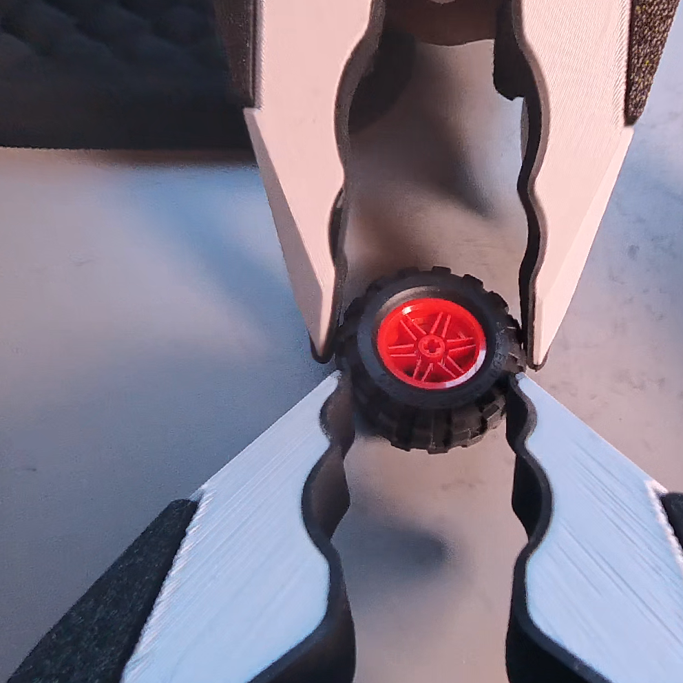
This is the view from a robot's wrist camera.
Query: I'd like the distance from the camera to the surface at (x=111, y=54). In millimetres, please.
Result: 207 mm
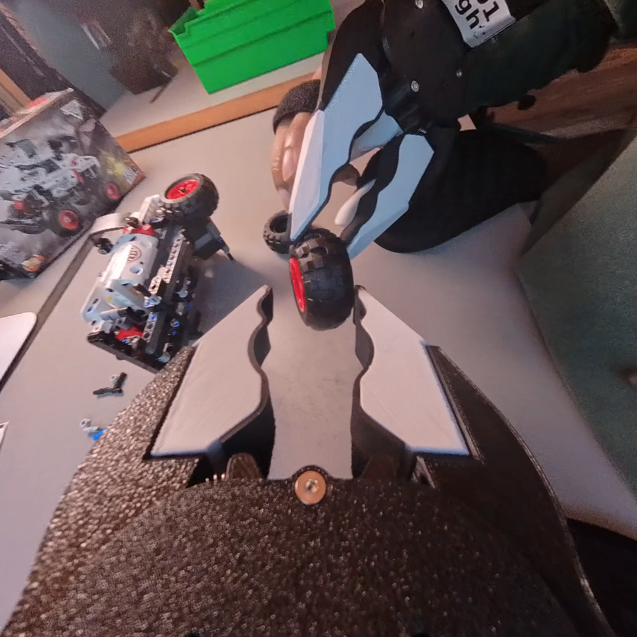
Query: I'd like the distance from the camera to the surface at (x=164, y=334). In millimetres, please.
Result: 211 mm
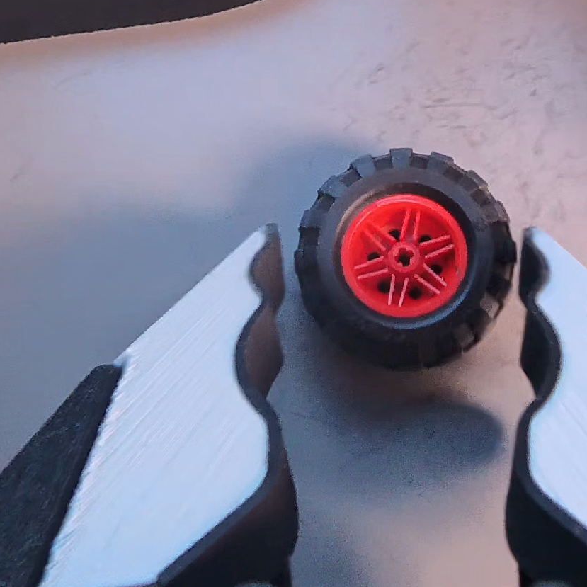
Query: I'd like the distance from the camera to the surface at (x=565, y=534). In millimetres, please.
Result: 63 mm
